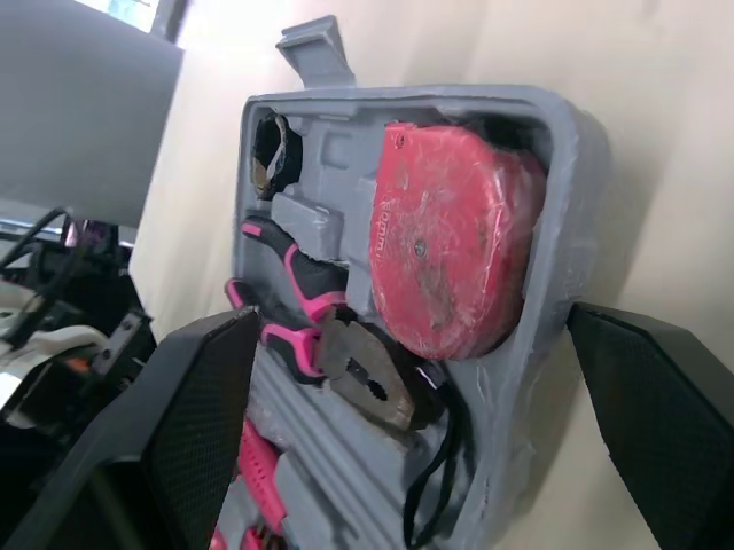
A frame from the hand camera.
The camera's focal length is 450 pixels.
Camera-to-spot at (313, 330) range? Round it. 17 centimeters
Judging by depth only, is the spot at (405, 355) nearer to the viewer than the spot at (428, 182)? nope
Between the spot at (283, 250) and the spot at (359, 115), which is nearer the lens? the spot at (359, 115)
Range to the spot at (450, 523)? Round it. 12 centimeters
distance from camera to the spot at (322, 418)? Round it. 17 centimeters
I'm wondering how far the spot at (405, 355) is from the spot at (322, 418). Round it. 5 centimeters
